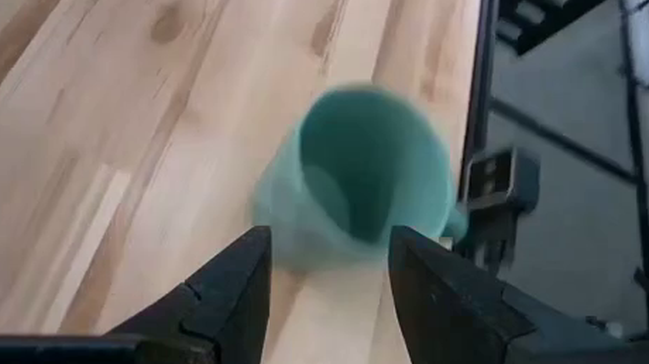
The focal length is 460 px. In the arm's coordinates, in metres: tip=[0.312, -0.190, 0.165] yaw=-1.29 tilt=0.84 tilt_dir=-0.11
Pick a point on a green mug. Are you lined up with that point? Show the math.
Green mug: pixel (356, 179)
Going straight down, the gripper lands at: (193, 317)
Error right in the image ≈ 0.089 m
Error up in the image ≈ 0.082 m
Image right, in the arm's axes = (cos(yaw), sin(yaw)) = (cos(-1.29), sin(-1.29)) = (0.277, -0.961)
Image up, in the arm's axes = (-sin(yaw), cos(yaw)) = (0.961, 0.277)
Move = error right × image right + error up × image up = 0.089 × (0.277, -0.961) + 0.082 × (0.961, 0.277) = (0.103, -0.063) m
Goal = tip + move = (0.312, -0.190) + (0.103, -0.063) = (0.415, -0.253) m
Distance to move = √(0.103² + (-0.063)²) = 0.121 m
Lined up (within 0.02 m)? 0.121 ≥ 0.02, so no
